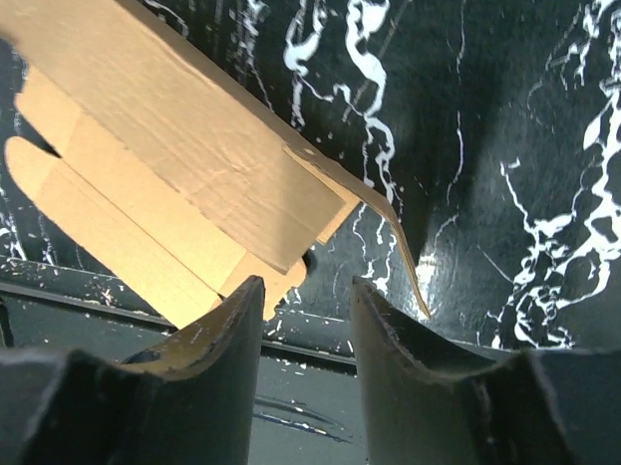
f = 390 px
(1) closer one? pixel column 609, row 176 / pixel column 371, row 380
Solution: pixel column 371, row 380
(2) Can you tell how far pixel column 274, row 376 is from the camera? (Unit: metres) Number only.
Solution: 0.316
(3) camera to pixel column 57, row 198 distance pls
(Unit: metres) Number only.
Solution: 0.328
